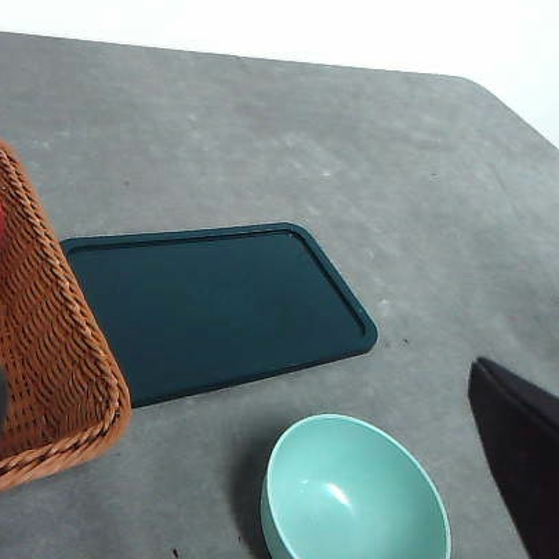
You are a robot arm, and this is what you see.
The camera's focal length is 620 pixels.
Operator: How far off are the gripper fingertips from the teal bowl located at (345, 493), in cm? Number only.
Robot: 35.0
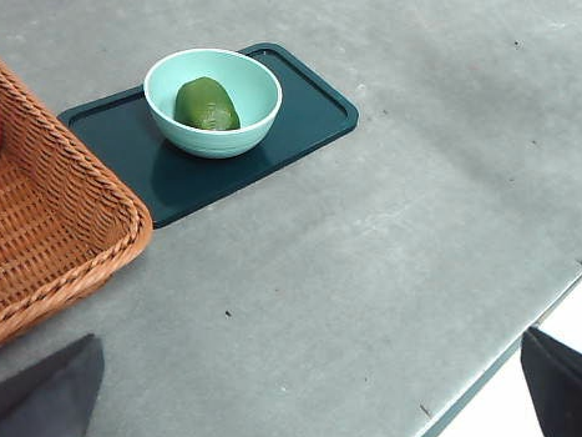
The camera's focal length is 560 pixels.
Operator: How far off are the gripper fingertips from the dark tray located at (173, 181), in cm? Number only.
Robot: 40.5
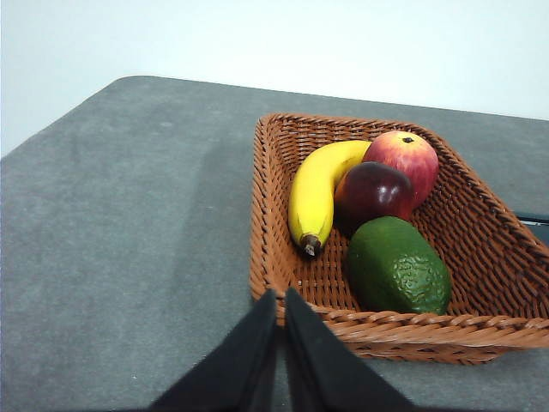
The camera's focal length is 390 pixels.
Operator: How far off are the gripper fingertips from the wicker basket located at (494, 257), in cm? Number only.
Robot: 22.0
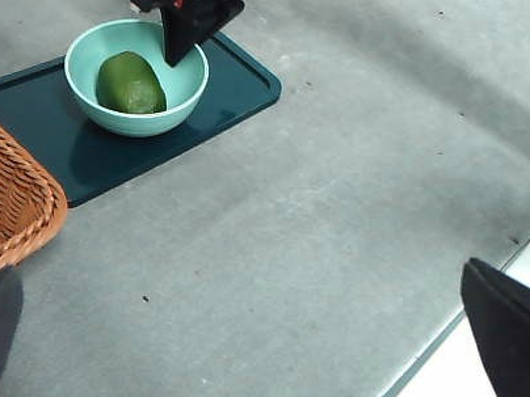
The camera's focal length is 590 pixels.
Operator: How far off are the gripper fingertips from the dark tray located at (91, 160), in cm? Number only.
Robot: 40.6
